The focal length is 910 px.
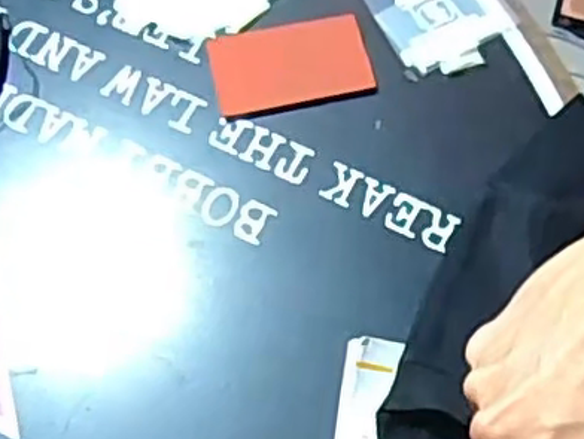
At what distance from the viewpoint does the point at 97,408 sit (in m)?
0.435

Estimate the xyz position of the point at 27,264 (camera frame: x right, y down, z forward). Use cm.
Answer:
(-13.5, 2.3, 46.4)

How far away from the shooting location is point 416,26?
0.527 metres

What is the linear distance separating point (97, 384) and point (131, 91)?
0.166m

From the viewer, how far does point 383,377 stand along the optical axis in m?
0.413

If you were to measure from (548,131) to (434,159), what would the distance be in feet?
0.217

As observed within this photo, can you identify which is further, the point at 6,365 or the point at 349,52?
the point at 349,52

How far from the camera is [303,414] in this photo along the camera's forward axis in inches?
16.92

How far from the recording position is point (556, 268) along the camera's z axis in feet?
1.129

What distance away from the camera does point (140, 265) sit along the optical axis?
0.465 meters

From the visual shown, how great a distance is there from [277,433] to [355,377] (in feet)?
0.159

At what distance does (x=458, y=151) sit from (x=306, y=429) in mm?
172

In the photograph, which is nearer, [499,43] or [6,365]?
[6,365]

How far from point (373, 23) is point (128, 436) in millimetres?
266

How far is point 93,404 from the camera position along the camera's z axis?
43.6cm

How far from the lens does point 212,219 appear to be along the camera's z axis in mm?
474

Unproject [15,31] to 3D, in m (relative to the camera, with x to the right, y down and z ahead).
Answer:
(-0.154, -0.104, 0.519)

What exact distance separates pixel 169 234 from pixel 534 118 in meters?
0.208

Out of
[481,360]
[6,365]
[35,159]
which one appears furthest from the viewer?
[35,159]

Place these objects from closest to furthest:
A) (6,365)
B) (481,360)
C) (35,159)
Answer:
(481,360), (6,365), (35,159)

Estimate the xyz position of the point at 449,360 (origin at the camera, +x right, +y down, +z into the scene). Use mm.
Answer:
(73, 66, 417)

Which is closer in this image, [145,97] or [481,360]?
[481,360]

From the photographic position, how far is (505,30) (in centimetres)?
52.3
